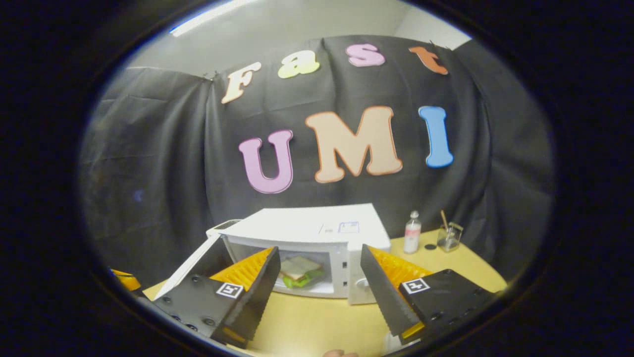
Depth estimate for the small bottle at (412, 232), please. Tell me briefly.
Looks like 0.628 m.
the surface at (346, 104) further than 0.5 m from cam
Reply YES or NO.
YES.
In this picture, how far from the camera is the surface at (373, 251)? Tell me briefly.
That's 0.124 m.
